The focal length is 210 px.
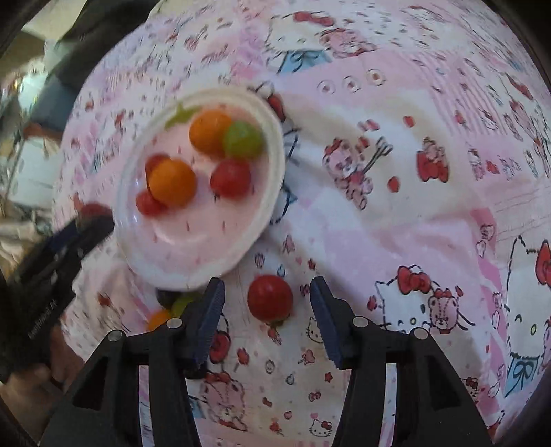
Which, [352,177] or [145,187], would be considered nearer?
[352,177]

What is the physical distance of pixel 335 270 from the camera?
12.4cm

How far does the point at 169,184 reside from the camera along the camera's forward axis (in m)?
0.17

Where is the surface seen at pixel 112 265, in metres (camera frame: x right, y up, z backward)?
(-0.189, -0.045, -0.206)

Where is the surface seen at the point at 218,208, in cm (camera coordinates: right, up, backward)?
(-4.2, 1.8, -18.2)

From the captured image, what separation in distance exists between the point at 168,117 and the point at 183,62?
0.13 m

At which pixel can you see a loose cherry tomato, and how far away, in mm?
(269, 298), 125 mm

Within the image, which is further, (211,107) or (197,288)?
(211,107)

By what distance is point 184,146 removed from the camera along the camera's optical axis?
207 mm

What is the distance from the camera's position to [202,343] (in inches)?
2.90

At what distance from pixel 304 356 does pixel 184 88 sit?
297 millimetres

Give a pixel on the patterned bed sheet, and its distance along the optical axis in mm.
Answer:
(396, 213), 121 mm

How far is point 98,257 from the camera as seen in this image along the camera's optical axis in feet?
0.74

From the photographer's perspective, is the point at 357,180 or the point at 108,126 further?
the point at 108,126

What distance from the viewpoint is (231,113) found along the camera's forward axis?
0.578ft

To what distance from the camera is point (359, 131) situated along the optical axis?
0.13m

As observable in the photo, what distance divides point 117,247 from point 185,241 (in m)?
0.11

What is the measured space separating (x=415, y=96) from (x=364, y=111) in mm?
47

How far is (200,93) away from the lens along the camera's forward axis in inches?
7.19
